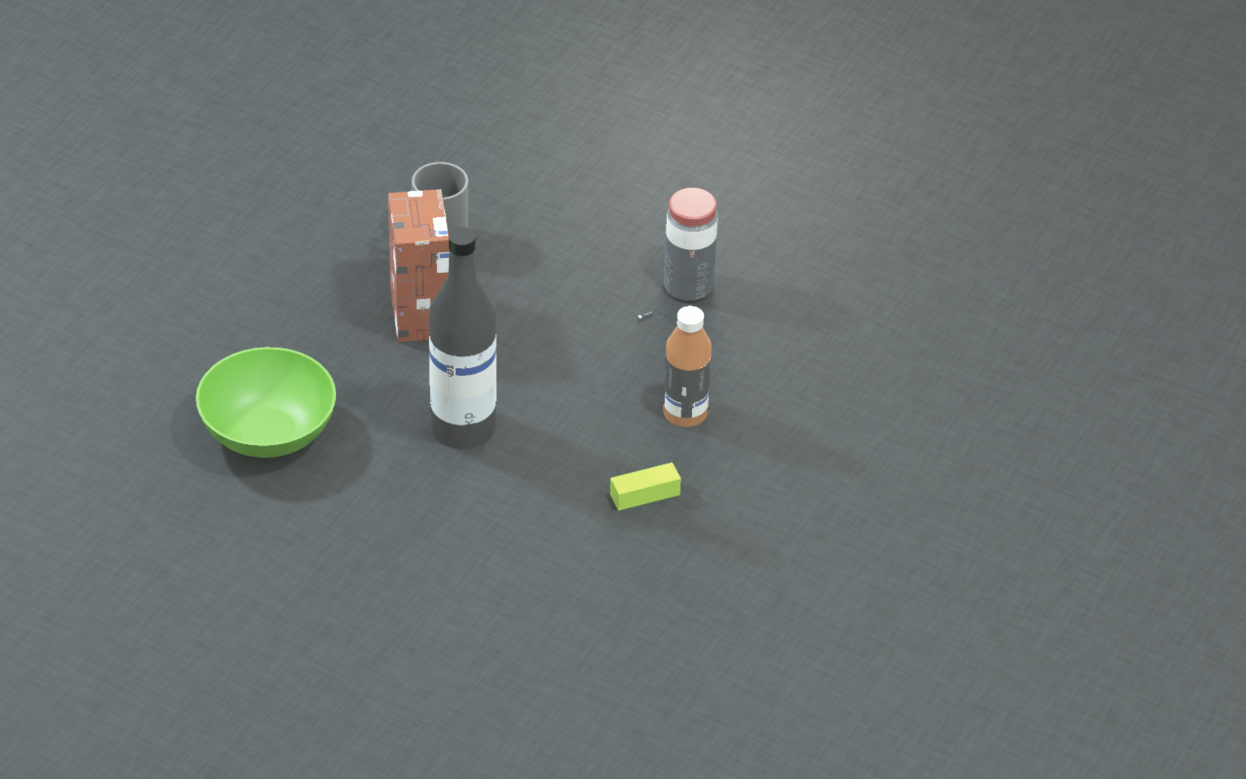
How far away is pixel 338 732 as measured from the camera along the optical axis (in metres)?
3.969

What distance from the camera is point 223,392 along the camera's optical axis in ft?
14.103

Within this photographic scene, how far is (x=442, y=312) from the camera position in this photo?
4146mm

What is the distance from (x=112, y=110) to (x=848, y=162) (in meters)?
0.941

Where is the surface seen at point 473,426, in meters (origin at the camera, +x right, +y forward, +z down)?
(-0.173, 4.256, 0.043)

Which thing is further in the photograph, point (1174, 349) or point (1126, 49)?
point (1126, 49)

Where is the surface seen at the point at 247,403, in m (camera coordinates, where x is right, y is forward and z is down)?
(-0.440, 4.312, 0.017)

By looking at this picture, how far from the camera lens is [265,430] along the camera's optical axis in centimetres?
428.5

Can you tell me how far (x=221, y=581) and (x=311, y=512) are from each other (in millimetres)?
144

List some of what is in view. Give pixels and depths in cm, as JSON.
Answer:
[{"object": "bowl", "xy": [266, 401], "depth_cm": 431.7}, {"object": "jar", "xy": [690, 244], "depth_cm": 439.4}]

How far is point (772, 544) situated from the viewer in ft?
13.723

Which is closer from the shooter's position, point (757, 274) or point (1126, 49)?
point (757, 274)

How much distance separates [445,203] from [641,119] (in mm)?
377

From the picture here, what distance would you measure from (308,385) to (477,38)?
0.702m

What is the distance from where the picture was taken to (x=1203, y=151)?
4.689 meters

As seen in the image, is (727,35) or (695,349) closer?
(695,349)

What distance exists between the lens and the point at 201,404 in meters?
4.254

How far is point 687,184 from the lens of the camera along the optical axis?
461.8 centimetres
